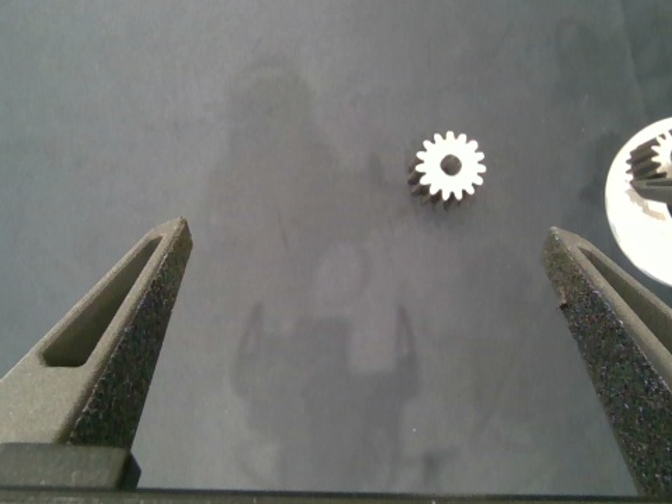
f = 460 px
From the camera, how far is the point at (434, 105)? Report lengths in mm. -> 359mm
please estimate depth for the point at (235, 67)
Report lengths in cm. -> 35.4cm
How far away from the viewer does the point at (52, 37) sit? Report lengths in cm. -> 34.8cm
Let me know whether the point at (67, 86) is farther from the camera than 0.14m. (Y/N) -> Y
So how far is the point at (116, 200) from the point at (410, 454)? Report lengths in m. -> 0.287m
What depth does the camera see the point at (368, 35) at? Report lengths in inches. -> 14.3in
